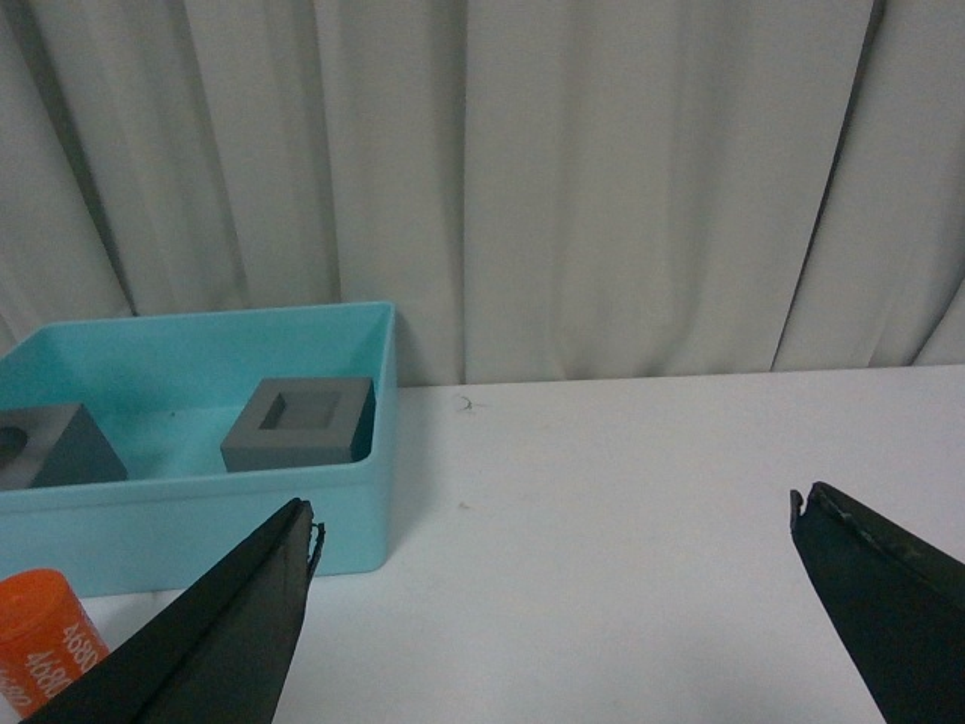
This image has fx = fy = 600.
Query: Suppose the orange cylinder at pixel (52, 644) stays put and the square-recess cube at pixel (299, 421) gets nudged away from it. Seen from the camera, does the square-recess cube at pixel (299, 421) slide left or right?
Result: right
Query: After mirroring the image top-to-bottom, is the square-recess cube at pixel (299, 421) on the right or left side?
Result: left
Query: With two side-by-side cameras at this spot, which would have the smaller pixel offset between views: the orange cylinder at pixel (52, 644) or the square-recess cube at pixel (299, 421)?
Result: the square-recess cube
